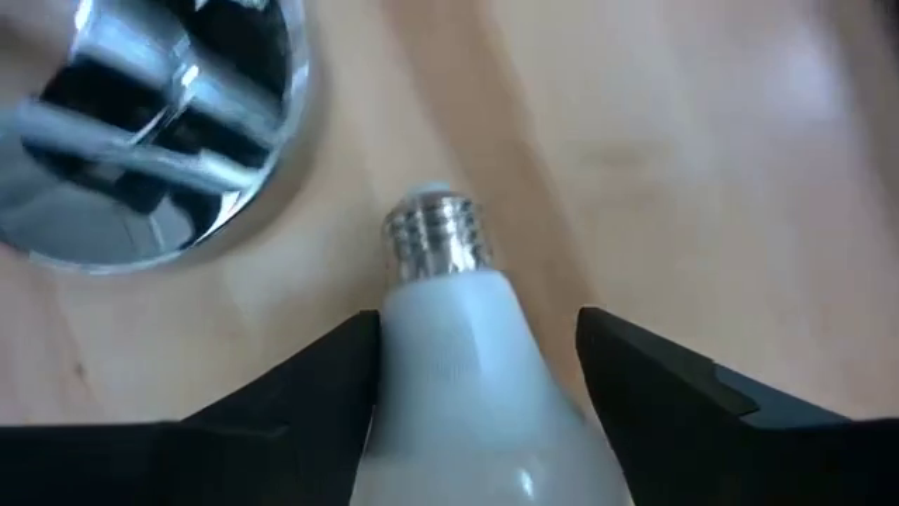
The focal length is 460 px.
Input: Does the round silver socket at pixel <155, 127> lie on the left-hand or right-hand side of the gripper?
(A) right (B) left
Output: B
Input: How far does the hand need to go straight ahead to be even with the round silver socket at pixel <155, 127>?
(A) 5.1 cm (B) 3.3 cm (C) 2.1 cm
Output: C
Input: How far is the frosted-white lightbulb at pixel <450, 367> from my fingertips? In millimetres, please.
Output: 20 mm.
